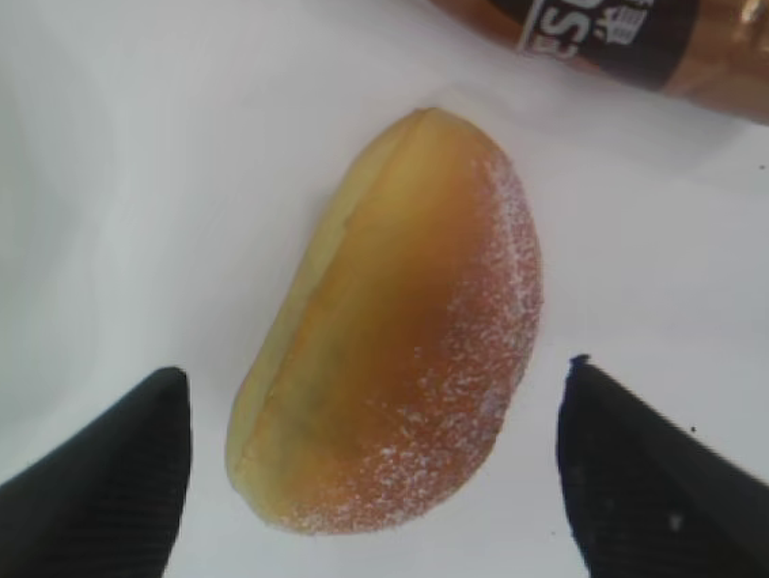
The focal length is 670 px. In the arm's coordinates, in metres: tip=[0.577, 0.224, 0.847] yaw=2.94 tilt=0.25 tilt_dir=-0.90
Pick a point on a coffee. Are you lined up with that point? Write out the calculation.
Coffee: at (605, 3)
Where the gripper would land: (390, 367)
Error right in the picture ≈ 0.038 m
Error up in the picture ≈ 0.073 m
Picture right, in the arm's axes = (cos(yaw), sin(yaw)) = (cos(2.94), sin(2.94)) = (-0.980, 0.200)
Picture up, in the arm's axes = (-sin(yaw), cos(yaw)) = (-0.200, -0.980)
Move = error right × picture right + error up × picture up = 0.038 × (-0.980, 0.200) + 0.073 × (-0.200, -0.980) = (-0.052, -0.064) m
Goal = tip + move = (0.577, 0.224) + (-0.052, -0.064) = (0.525, 0.160) m
Length of the move = √((-0.052)² + (-0.064)²) = 0.082 m
Lined up (within 0.02 m)? 0.082 ≥ 0.02, so no
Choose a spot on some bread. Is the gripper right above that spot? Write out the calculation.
Bread: at (394, 343)
Where the gripper would land: (390, 367)
Error right in the picture ≈ 0.000 m
Error up in the picture ≈ 0.005 m
Picture right, in the arm's axes = (cos(yaw), sin(yaw)) = (cos(2.94), sin(2.94)) = (-0.980, 0.200)
Picture up, in the arm's axes = (-sin(yaw), cos(yaw)) = (-0.200, -0.980)
Move = error right × picture right + error up × picture up = 0.000 × (-0.980, 0.200) + 0.005 × (-0.200, -0.980) = (-0.001, -0.005) m
Goal = tip + move = (0.577, 0.224) + (-0.001, -0.005) = (0.576, 0.219) m
Length of the move = √((-0.001)² + (-0.005)²) = 0.005 m
Lined up (within 0.02 m)? 0.005 < 0.02, so yes
